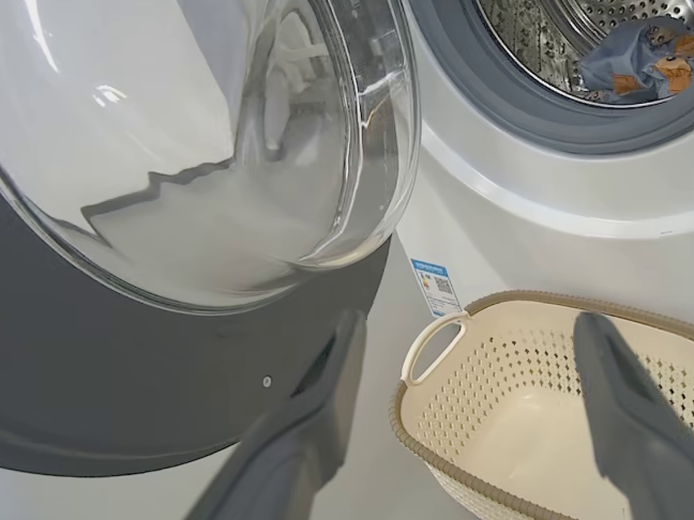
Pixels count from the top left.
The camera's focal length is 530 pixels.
Okay, how far behind the spot at 673,254 does the spot at 377,404 sit?

28.1cm

Okay, how far behind the spot at 680,61 does the spot at 503,463 sit?

12.0cm

Where along the depth axis is the spot at 493,210, counting from the camera?

51.1cm

Give me the depth of the spot at 397,462.

58.1cm

If I'm looking through this camera, how far away is the spot at 555,439?

51.6cm

